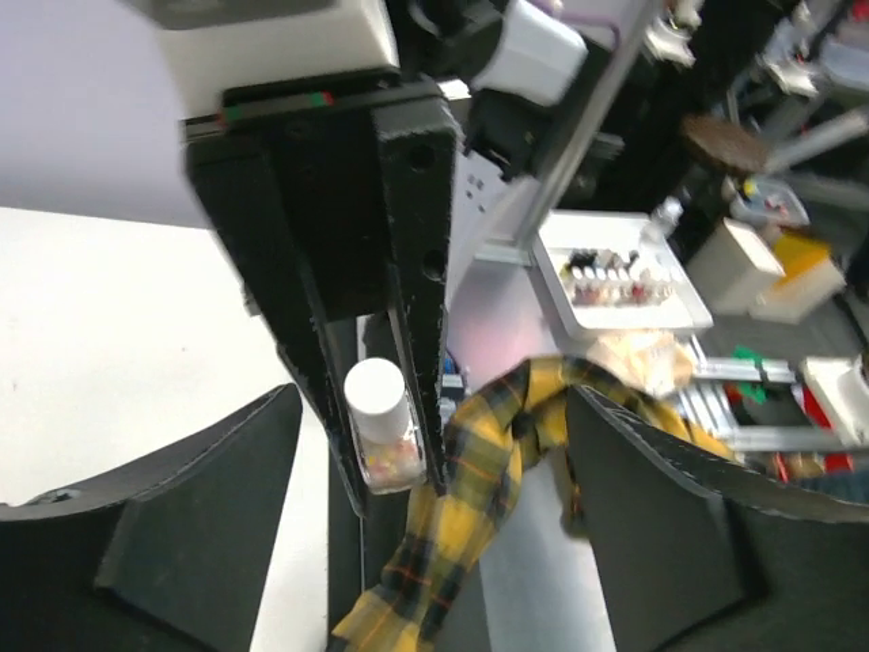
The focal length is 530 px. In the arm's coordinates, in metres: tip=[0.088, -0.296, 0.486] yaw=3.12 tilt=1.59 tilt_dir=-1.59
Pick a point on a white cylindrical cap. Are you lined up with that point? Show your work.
White cylindrical cap: at (375, 394)
Going straight down, the gripper lands at: (412, 438)
Error right in the picture ≈ -0.016 m
Error up in the picture ≈ 0.001 m
Picture right, in the arm's axes = (cos(yaw), sin(yaw)) = (cos(3.12), sin(3.12)) = (-1.000, 0.022)
Picture up, in the arm's axes = (-sin(yaw), cos(yaw)) = (-0.022, -1.000)
Move = error right · picture right + error up · picture up = -0.016 · (-1.000, 0.022) + 0.001 · (-0.022, -1.000) = (0.016, -0.001) m
Target = tip + move = (0.088, -0.296) + (0.016, -0.001) = (0.104, -0.297) m
Distance to move = √(0.016² + (-0.001)²) = 0.016 m
Lined up (within 0.02 m)? 0.016 < 0.02, so yes
